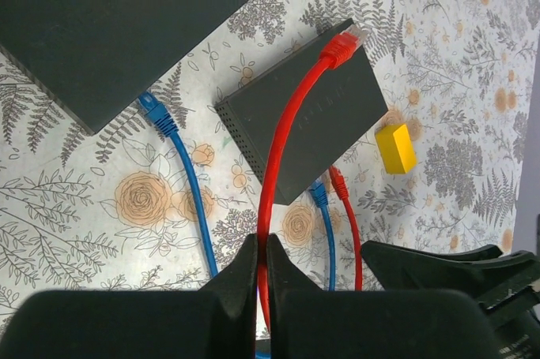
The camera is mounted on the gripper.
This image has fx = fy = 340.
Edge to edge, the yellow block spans 3 centimeters.
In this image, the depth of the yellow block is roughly 36 centimeters.
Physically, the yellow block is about 6 centimeters in length.
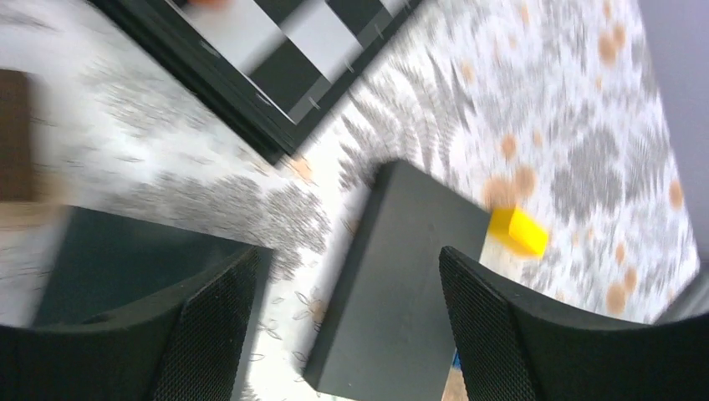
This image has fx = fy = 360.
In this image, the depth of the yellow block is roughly 30 centimeters.
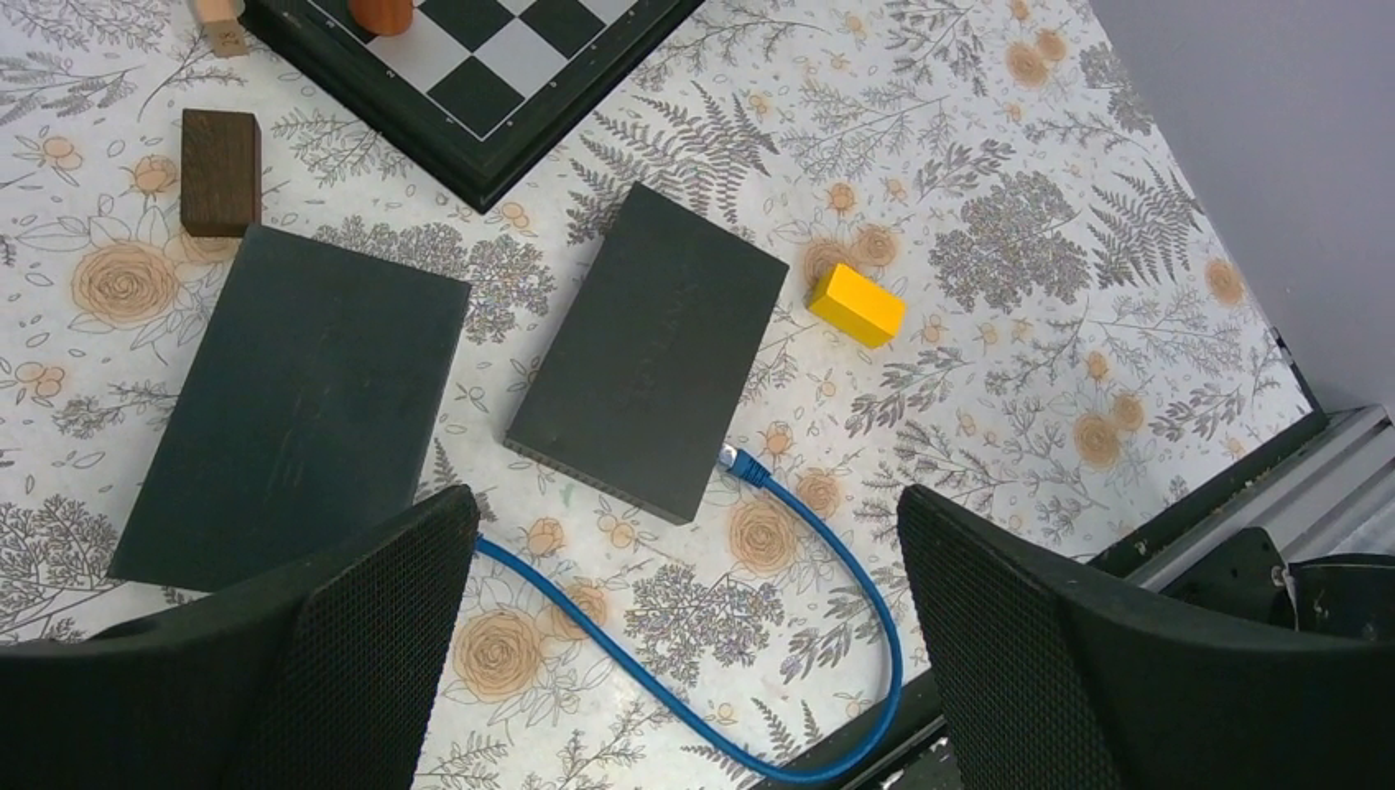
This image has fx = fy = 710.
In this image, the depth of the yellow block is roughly 41 centimeters.
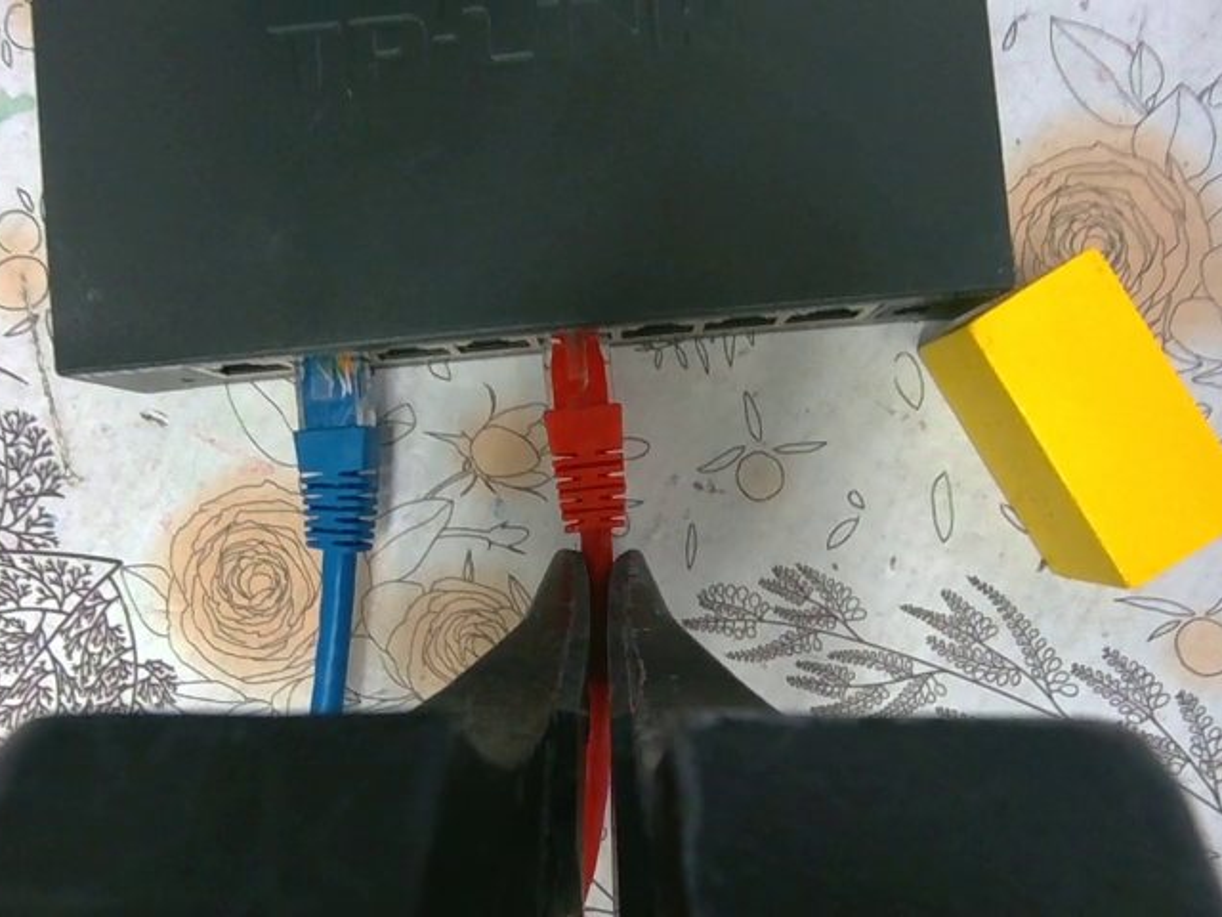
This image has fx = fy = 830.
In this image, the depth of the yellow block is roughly 13 centimeters.
